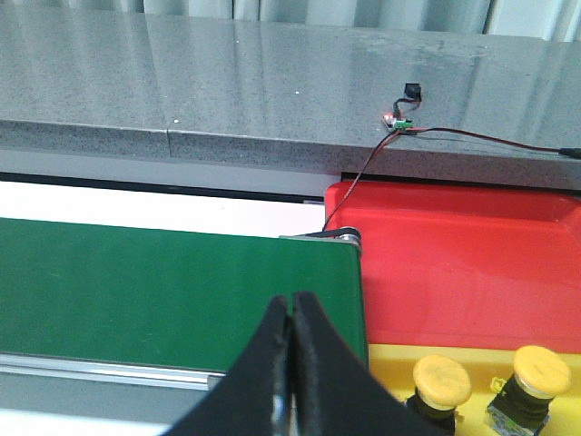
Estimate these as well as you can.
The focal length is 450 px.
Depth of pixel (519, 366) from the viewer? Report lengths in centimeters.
32
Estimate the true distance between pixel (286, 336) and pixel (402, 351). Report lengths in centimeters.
31
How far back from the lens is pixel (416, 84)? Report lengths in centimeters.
68
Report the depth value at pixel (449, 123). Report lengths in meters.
0.60
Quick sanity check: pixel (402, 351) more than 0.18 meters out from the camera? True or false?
true
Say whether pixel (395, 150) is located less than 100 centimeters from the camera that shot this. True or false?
true
